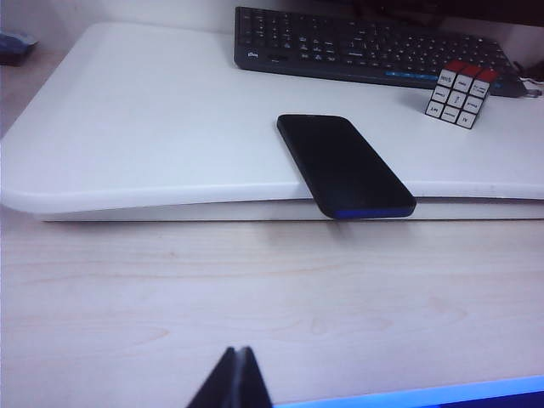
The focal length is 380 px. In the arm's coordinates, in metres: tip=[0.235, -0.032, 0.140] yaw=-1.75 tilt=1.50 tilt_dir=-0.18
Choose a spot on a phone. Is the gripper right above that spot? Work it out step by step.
Phone: pixel (344, 164)
Where the gripper would land: below the picture
Gap right in the picture ~ 0.073 m
Gap up in the picture ~ 0.247 m
Picture right, in the arm's axes = (cos(yaw), sin(yaw)) = (cos(-1.75), sin(-1.75)) = (-0.178, -0.984)
Picture up, in the arm's axes = (-sin(yaw), cos(yaw)) = (0.984, -0.178)
Move = gap right * picture right + gap up * picture up = 0.073 * (-0.178, -0.984) + 0.247 * (0.984, -0.178) = (0.230, -0.116) m
Target = tip + move = (0.235, -0.032) + (0.230, -0.116) = (0.465, -0.148) m
Distance to move = sqrt(0.230**2 + (-0.116)**2) = 0.258 m
Lined up (within 0.02 m)? 0.258 >= 0.02, so no
